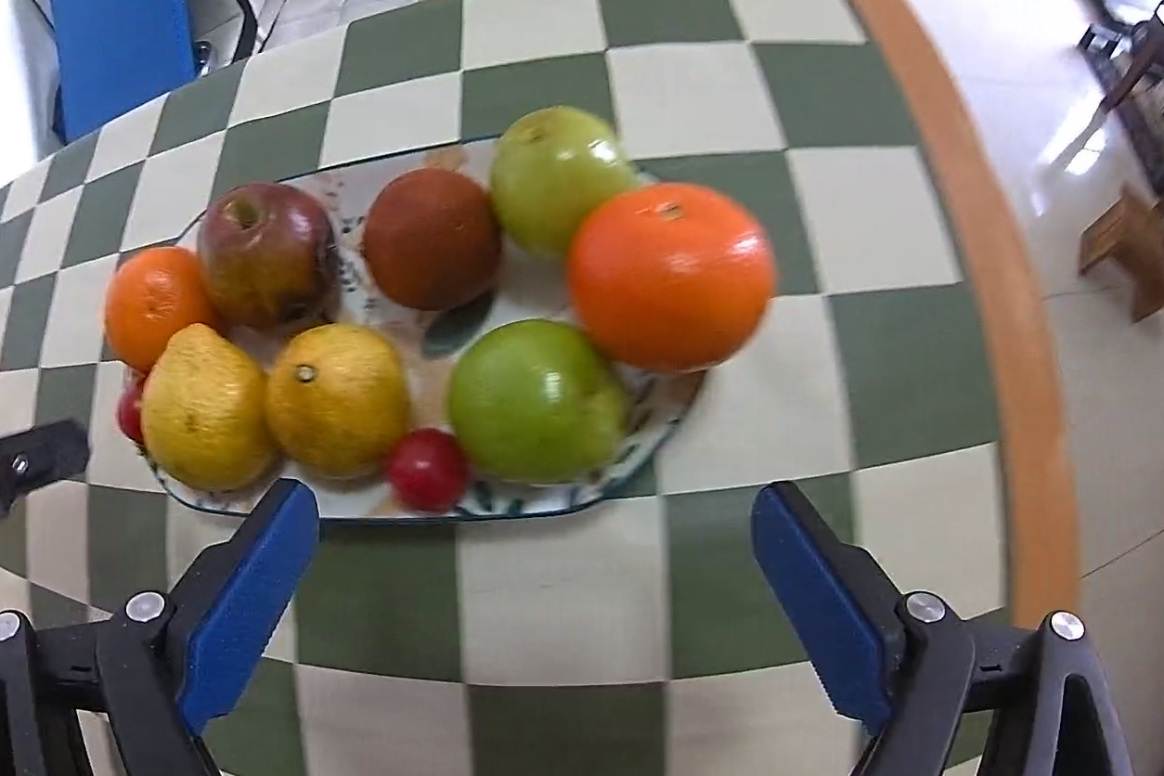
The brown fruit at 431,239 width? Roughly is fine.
Around 52mm.
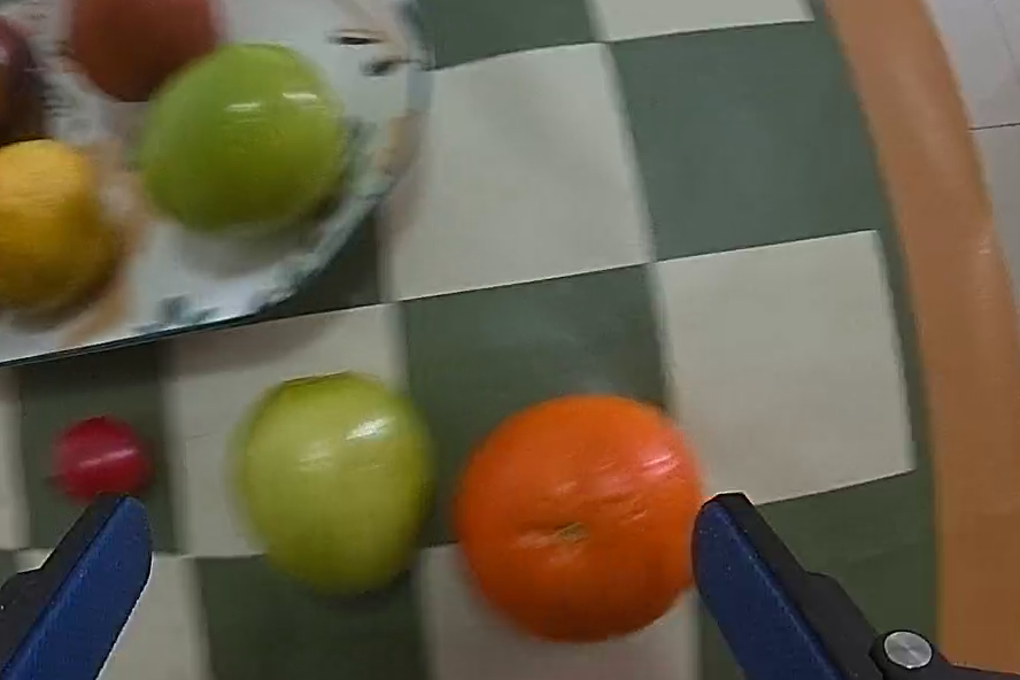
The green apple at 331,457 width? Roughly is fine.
Around 50mm.
